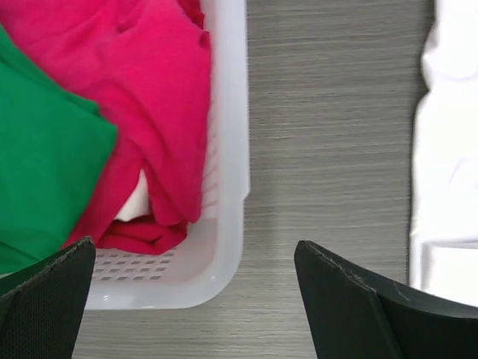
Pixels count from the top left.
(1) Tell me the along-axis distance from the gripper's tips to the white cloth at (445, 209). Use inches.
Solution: 3.5 in ahead.
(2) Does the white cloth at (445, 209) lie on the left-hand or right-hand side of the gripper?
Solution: From what I can see, right.
